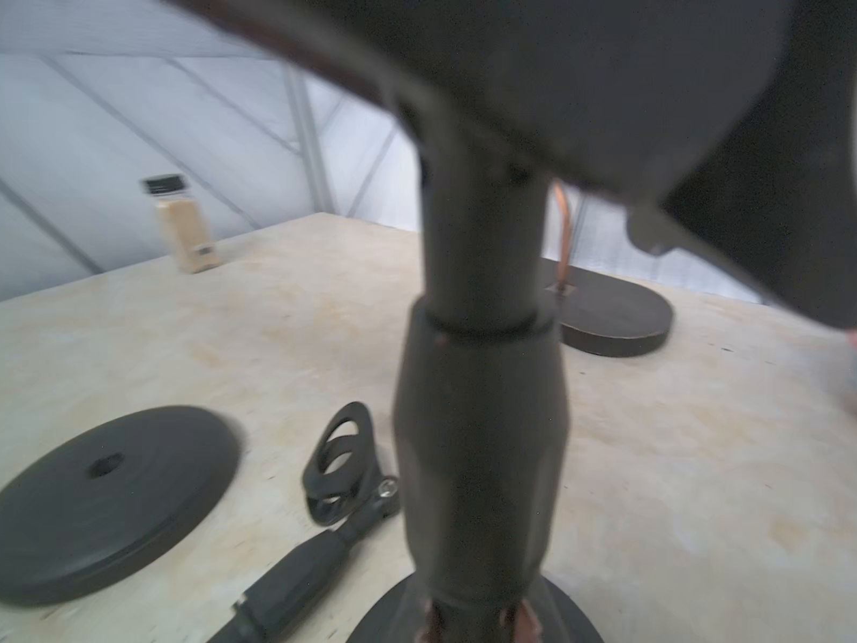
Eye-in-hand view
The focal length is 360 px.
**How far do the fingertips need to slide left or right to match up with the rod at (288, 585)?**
Left by 0.078 meters.

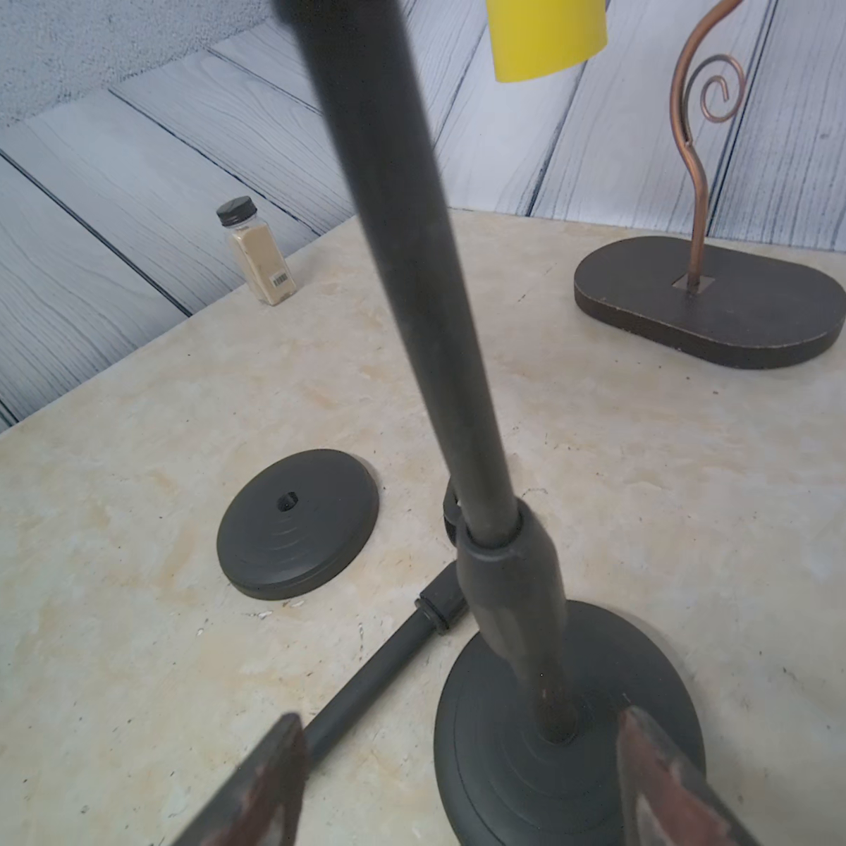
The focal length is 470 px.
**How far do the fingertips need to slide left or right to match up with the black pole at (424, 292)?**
Left by 0.006 meters.

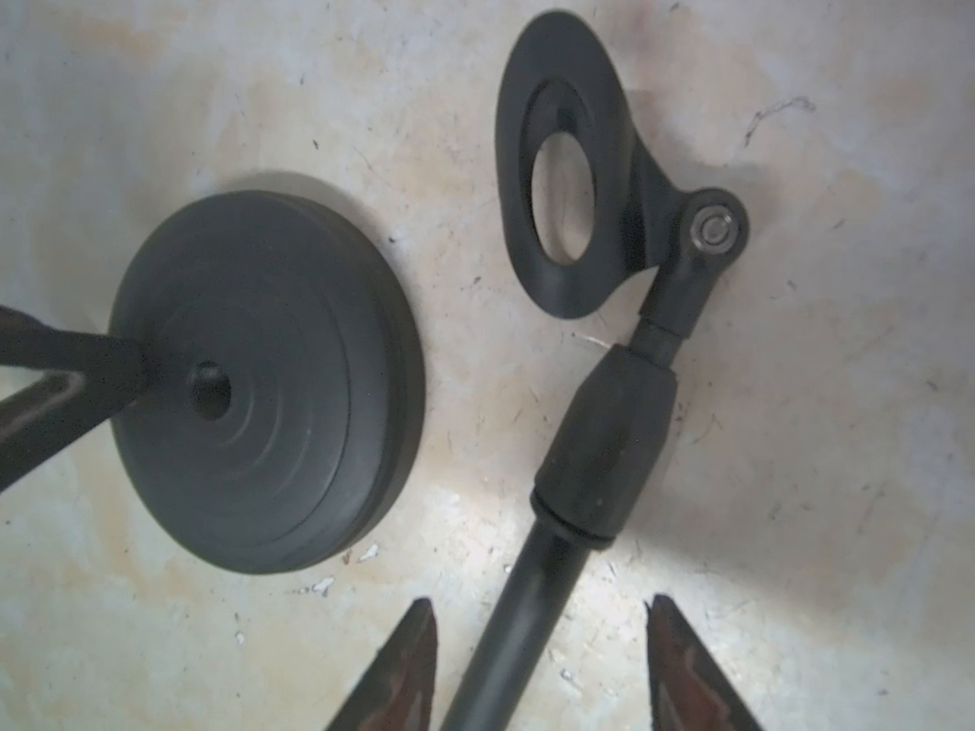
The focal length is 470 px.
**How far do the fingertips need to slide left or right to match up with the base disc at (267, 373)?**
Left by 0.084 meters.

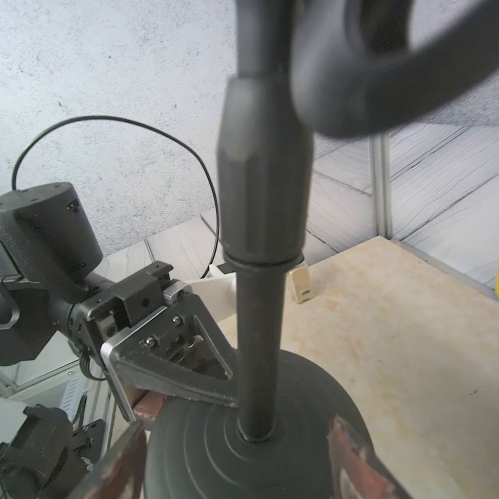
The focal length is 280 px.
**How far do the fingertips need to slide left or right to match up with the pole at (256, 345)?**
Right by 0.005 meters.

